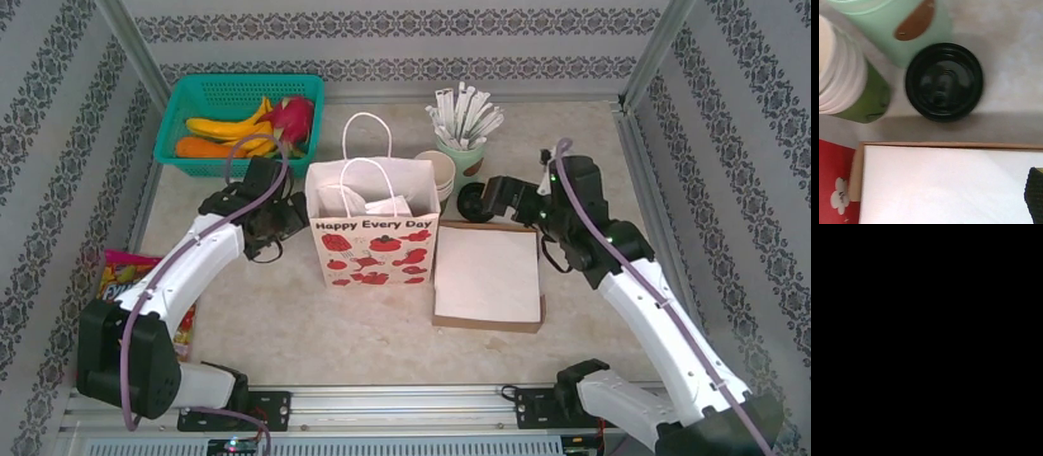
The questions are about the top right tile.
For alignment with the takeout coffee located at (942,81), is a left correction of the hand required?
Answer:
no
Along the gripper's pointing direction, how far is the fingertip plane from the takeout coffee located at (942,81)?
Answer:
22.2cm
